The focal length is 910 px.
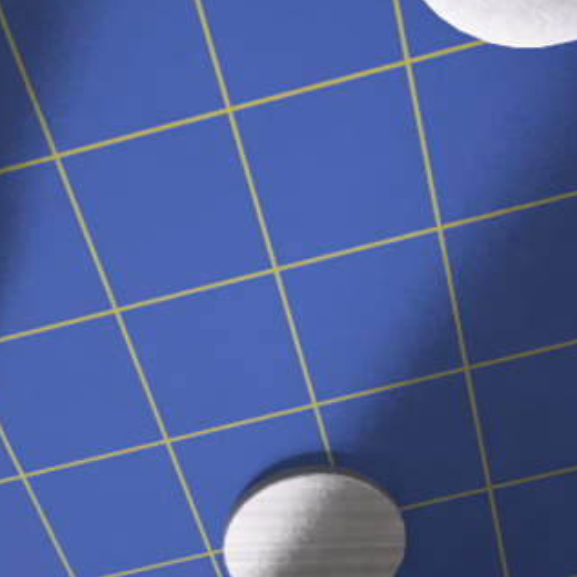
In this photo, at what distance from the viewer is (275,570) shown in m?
0.11

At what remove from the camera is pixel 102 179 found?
93mm

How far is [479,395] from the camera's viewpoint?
0.349 ft

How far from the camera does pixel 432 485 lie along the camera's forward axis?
0.11 meters

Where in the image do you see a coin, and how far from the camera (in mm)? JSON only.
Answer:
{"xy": [313, 539], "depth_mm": 112}

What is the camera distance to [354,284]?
9.9cm

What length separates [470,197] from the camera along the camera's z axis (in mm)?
96

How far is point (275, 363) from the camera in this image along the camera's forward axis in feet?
0.34

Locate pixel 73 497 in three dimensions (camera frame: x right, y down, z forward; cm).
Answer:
(-2.6, 2.5, 11.0)

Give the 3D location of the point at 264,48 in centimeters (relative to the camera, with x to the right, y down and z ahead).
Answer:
(-0.2, -2.3, 8.8)

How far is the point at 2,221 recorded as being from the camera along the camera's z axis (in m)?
0.09
